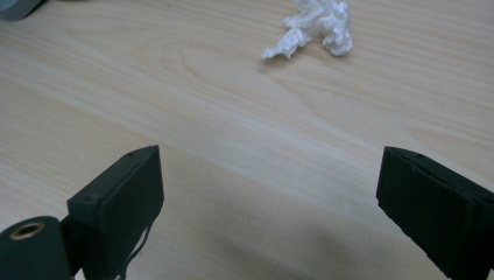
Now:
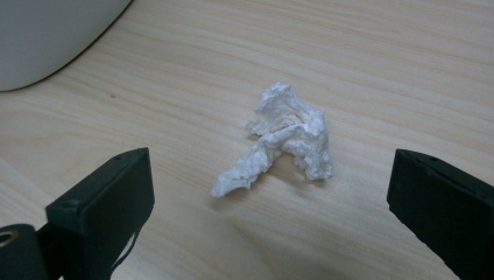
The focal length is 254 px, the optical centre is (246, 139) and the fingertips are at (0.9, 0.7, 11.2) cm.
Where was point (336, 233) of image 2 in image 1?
[356, 88]
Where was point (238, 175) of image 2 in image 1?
[280, 48]
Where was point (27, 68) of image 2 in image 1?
out of view
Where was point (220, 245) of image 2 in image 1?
[269, 94]
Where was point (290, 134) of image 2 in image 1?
[323, 11]
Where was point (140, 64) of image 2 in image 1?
out of view
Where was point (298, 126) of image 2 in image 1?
[329, 6]
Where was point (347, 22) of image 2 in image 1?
out of view
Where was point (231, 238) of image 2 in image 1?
[277, 90]
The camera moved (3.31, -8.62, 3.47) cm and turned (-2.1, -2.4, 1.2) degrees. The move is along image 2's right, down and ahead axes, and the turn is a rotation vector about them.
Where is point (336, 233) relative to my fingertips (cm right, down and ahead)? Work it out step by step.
In image 1: (356, 88)
Lens distortion: small
With the camera's turn undone = (356, 88) rotated by (2.1, 2.4, -1.2) degrees = (369, 75)
Shift in y = 75 − 233 = -158 px
Pixels from centre = 75 − 139 = -64 px
Depth = (focal length × move down − pixels from centre × move ahead) ÷ shift = (254 × (-8.62) − (-64) × 3.47) ÷ (-158) = (-2189.48 − (-222.08)) ÷ (-158) = -1967.4 ÷ (-158) = 12.5 cm
Right of the camera = (x − centre x) × depth ÷ focal length = (336 − 246) × 12.5 ÷ 254 = 4.4 cm
Down from the camera = (y − centre y) × depth ÷ focal length = (233 − 139) × 12.5 ÷ 254 = 4.6 cm
From the fingertips = (right, down, depth) − fingertips = (4.4, 4.6, 12.5) − (0.9, 0.7, 11.2) = (3.5, 3.9, 1.3) cm
Between the fingers? no
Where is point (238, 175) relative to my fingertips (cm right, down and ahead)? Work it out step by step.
In image 1: (280, 48)
Lens distortion: small
With the camera's turn undone = (280, 48) rotated by (2.1, 2.4, -1.2) degrees = (289, 36)
Shift in y = 36 − 175 = -139 px
Pixels from centre = 36 − 139 = -103 px
Depth = (focal length × move down − pixels from centre × move ahead) ÷ shift = (254 × (-8.62) − (-103) × 3.47) ÷ (-139) = (-2189.48 − (-357.41)) ÷ (-139) = -1832.07 ÷ (-139) = 13.2 cm
Right of the camera = (x − centre x) × depth ÷ focal length = (238 − 246) × 13.2 ÷ 254 = -0.4 cm
Down from the camera = (y − centre y) × depth ÷ focal length = (175 − 139) × 13.2 ÷ 254 = 1.9 cm
From the fingertips = (right, down, depth) − fingertips = (-0.4, 1.9, 13.2) − (0.9, 0.7, 11.2) = (-1.3, 1.2, 2.0) cm
Between the fingers? no
